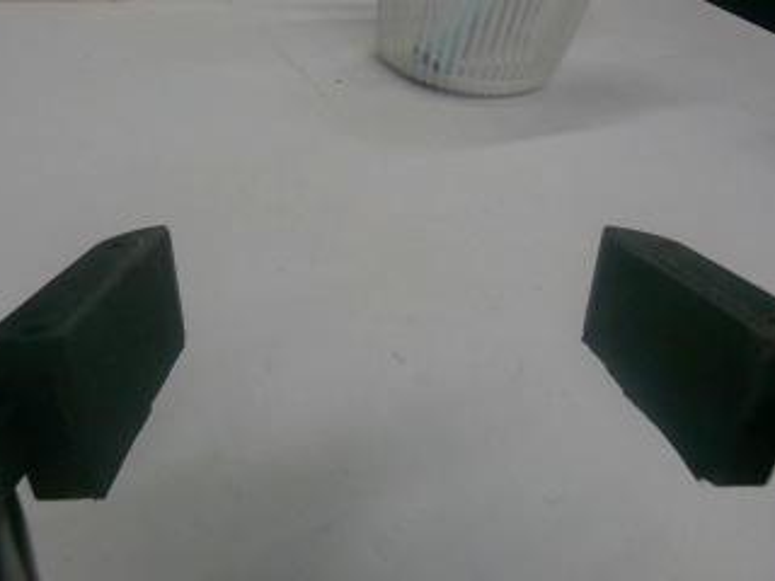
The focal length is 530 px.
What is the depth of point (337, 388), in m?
0.162
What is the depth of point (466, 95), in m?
0.324
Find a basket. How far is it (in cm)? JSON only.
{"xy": [480, 47], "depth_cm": 29.6}
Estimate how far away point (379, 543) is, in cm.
13.2
